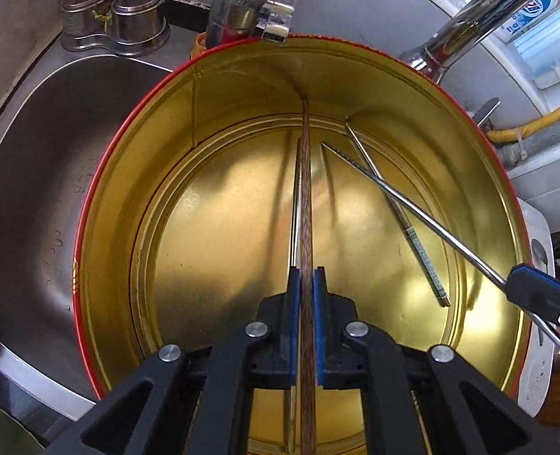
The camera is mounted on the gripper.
Query: Give a pixel on a round gold-lined tin, and its distance along the optical axis in cm. Not visible? Then just say 'none'.
Result: x=138, y=191, 13.4 centimeters
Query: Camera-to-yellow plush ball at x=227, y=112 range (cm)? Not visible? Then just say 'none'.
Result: none
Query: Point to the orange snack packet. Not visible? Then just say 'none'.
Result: none
